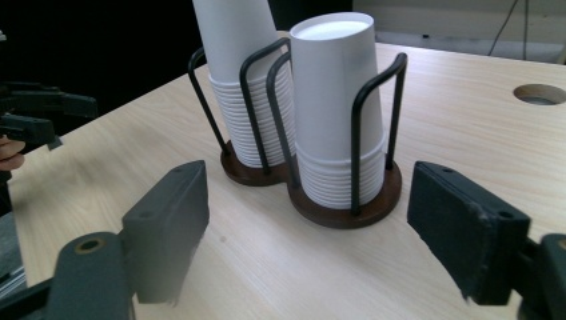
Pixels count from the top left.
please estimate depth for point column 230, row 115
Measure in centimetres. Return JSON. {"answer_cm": 27.5}
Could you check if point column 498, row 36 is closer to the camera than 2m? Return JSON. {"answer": true}
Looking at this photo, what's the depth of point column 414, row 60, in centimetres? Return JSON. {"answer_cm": 45.8}
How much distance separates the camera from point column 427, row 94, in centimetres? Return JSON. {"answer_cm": 37.9}
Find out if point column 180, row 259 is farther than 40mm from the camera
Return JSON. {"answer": true}
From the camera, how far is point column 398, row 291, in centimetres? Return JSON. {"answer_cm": 20.1}
